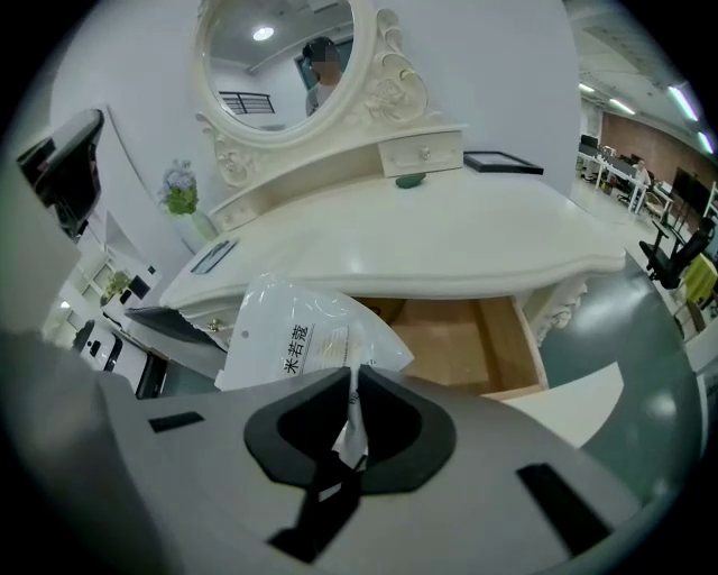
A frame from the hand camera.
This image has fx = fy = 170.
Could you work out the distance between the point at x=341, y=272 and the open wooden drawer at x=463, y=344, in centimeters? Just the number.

18.5

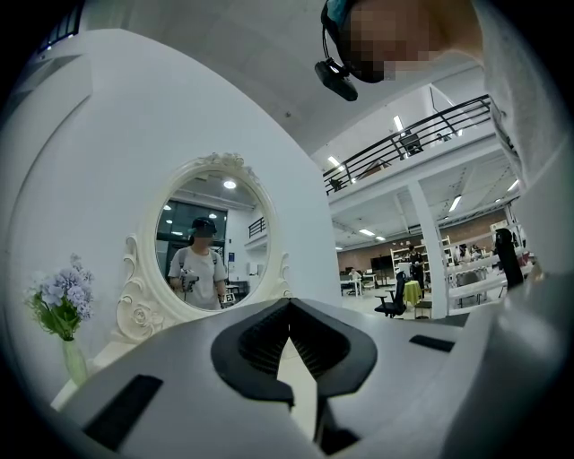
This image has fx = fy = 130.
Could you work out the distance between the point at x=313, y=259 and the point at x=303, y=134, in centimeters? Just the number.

457.3

